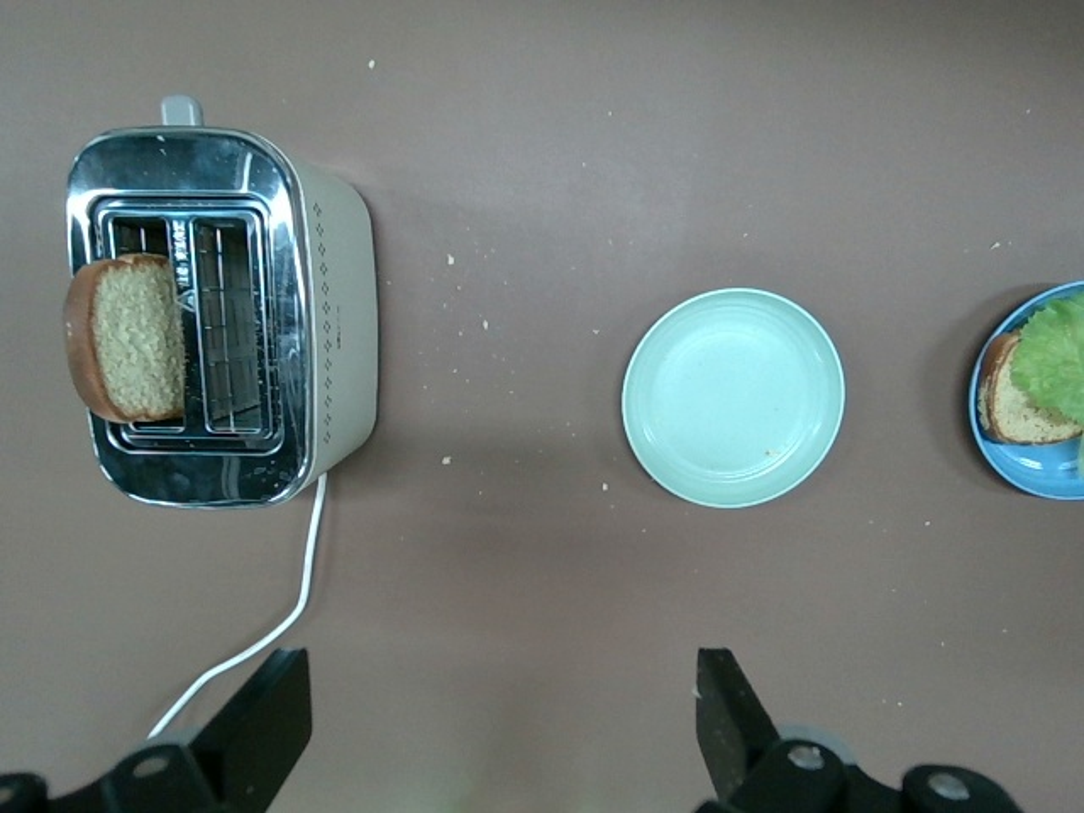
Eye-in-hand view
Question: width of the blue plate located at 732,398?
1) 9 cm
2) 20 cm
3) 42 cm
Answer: 2

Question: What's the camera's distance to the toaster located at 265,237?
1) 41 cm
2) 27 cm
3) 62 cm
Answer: 1

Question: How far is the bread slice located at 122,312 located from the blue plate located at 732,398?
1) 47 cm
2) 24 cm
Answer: 1

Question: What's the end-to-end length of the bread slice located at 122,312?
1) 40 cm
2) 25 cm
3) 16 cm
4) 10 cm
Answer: 4

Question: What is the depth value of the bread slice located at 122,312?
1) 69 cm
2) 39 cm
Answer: 2

